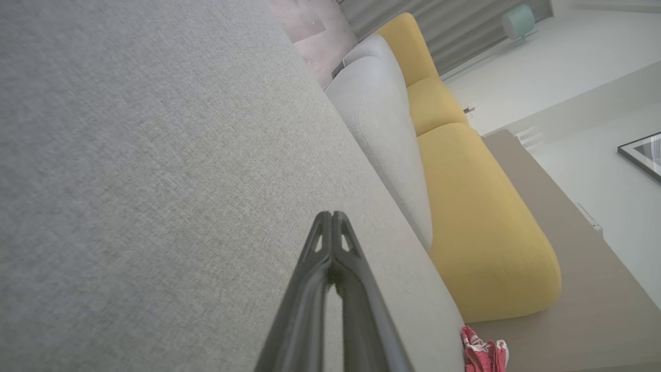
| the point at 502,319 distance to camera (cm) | 90.2 |
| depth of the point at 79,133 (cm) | 11.2 |
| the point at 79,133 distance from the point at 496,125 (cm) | 229.1 |
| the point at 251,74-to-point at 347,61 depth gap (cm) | 145.7 |
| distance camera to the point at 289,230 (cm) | 20.1 |
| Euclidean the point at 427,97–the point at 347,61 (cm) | 83.5 |
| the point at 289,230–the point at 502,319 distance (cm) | 105.3 |
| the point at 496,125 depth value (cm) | 187.4 |
